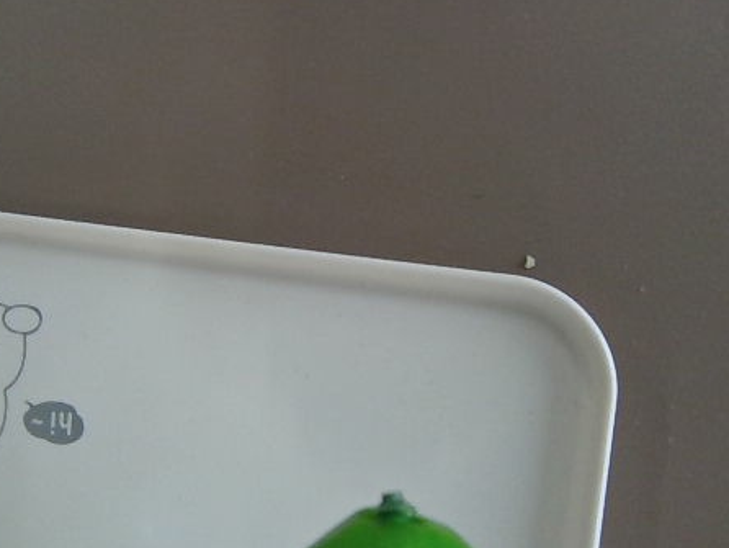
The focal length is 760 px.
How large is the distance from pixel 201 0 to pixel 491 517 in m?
0.224

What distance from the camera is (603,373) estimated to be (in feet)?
0.791

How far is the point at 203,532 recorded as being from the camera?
27.5 centimetres

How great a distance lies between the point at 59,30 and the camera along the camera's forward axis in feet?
1.043

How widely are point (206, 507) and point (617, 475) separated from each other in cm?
14.2

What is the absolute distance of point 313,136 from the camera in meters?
0.283

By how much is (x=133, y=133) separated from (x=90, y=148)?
20 mm

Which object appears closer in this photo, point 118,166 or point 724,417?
point 724,417

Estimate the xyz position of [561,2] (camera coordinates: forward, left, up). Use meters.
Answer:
(0.265, -0.068, 0.094)

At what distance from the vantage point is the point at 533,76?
26.5 centimetres

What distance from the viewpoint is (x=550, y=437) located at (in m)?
0.249

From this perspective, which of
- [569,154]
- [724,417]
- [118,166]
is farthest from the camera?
[118,166]

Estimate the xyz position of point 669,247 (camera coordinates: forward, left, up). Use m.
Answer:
(0.248, -0.097, 0.008)

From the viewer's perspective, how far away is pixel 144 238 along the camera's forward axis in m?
0.288

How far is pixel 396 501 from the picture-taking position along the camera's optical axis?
0.248 metres

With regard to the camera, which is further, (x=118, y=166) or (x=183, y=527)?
(x=118, y=166)

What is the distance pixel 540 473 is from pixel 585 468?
1.4 cm

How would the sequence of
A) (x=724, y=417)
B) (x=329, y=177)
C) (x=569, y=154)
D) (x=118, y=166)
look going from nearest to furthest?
(x=724, y=417) < (x=569, y=154) < (x=329, y=177) < (x=118, y=166)

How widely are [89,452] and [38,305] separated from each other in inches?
2.52

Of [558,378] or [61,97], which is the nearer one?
[558,378]

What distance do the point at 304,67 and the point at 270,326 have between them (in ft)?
0.326

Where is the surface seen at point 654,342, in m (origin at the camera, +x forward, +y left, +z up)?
(0.246, -0.092, -0.022)

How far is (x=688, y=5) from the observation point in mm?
255
